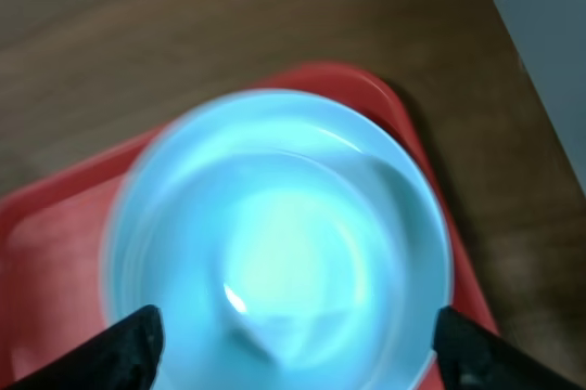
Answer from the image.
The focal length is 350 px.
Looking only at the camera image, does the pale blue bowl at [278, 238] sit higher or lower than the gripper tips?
In the camera image, the pale blue bowl at [278, 238] appears higher than the gripper tips.

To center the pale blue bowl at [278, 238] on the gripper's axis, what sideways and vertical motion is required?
Shift 1.2cm left and 3.3cm down.

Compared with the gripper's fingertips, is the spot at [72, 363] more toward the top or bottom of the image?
The spot at [72, 363] is closer to the bottom edge than the gripper's fingertips.

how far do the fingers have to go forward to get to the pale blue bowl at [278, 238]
It's 9.7cm.

